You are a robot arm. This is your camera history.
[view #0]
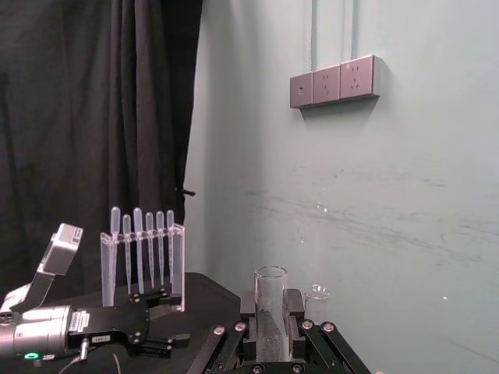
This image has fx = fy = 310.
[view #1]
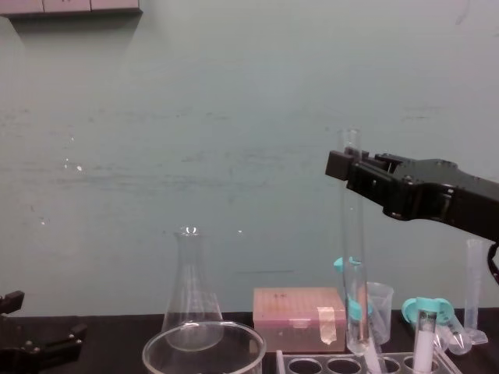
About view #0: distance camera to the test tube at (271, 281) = 6.1 inches
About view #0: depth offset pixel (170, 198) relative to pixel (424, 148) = 13.8 inches
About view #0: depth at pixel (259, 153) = 43.3 inches
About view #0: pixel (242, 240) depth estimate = 48.1 inches
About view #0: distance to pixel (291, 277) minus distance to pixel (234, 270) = -10.7 inches
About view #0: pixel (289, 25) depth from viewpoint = 37.0 inches
